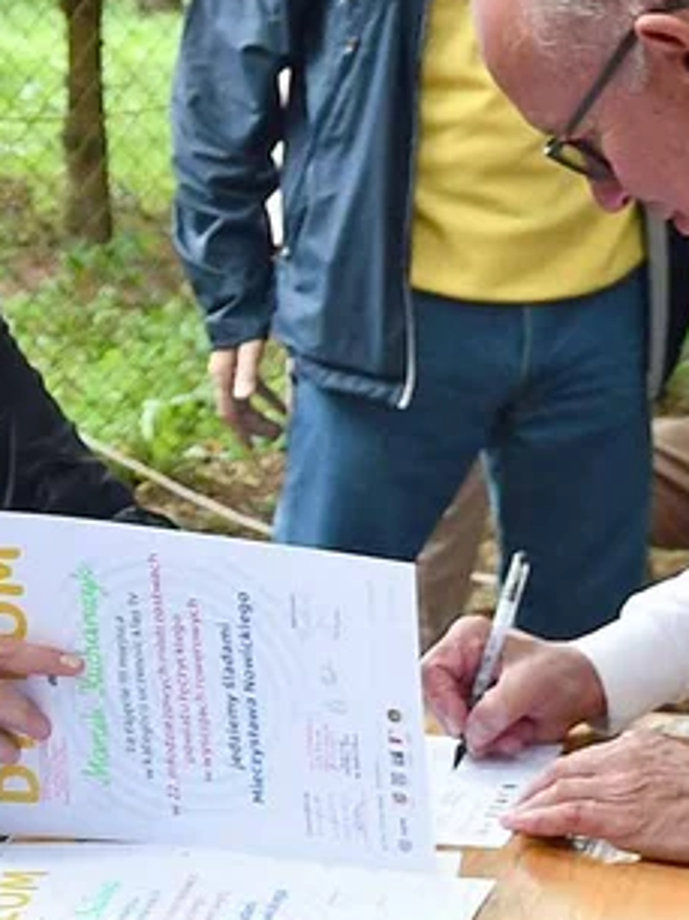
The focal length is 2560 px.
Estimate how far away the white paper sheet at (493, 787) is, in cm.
215.0
